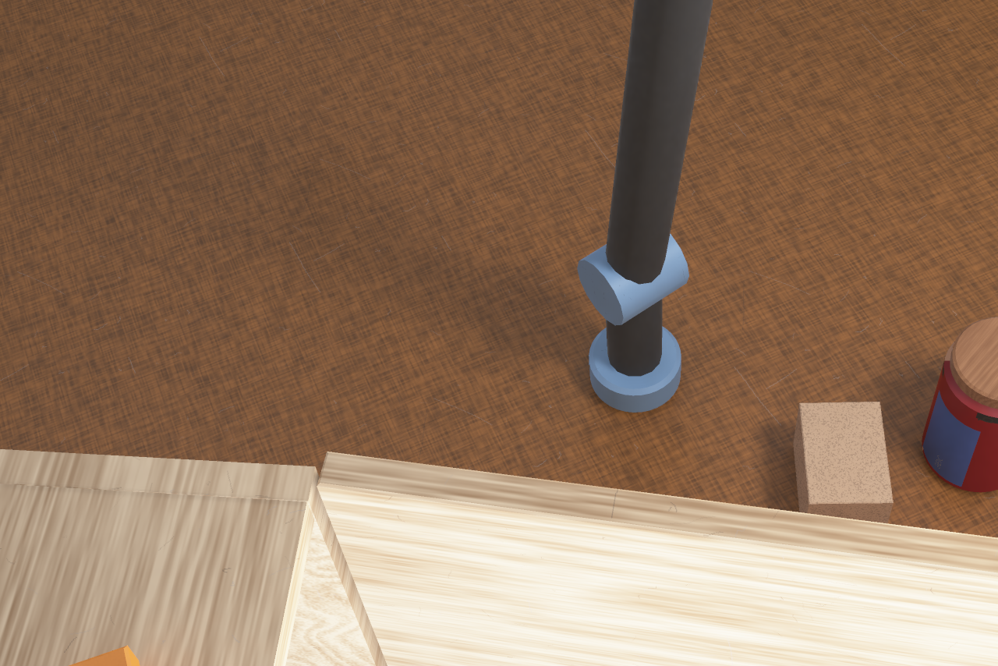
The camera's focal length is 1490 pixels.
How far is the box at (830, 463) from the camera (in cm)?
115.0
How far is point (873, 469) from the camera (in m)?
1.139
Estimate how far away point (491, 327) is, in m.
1.325
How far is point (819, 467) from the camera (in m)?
1.144
